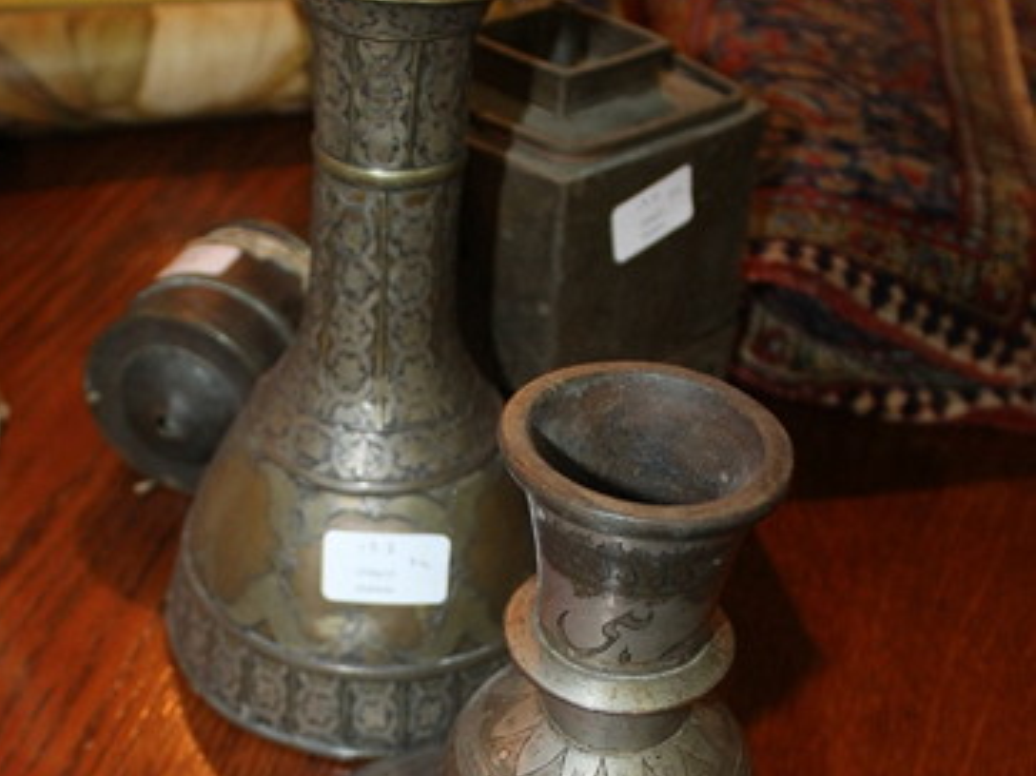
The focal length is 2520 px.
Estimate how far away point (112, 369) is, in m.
0.770
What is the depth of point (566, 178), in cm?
70.6
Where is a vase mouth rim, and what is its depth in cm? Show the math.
Position in the image: (646, 449)
Edge pixels: (500, 426), (789, 469)
Size in pixels = √((789 − 500)² + (469 − 426)²) = 292 px
Actual size ≈ 6.4 cm
Depth = focal length × actual size / size in pixels = 2520 × 6.4 / 292 = 55.2 cm
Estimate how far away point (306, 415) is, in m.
0.675
